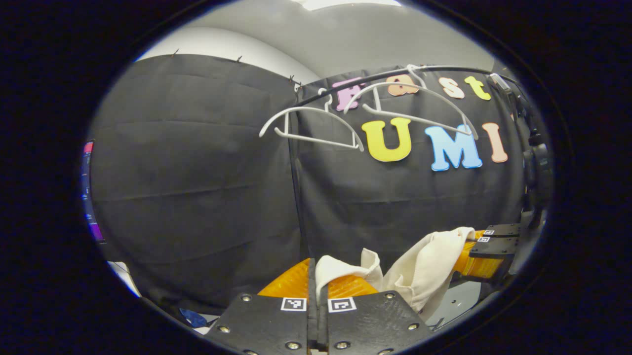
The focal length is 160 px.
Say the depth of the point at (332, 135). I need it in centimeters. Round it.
105 cm
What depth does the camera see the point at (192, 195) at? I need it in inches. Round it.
22 in
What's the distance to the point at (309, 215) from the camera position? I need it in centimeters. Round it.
98 cm
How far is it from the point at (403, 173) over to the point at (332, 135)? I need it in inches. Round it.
22 in
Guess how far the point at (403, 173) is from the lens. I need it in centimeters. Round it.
77 cm
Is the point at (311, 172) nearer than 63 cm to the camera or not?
no
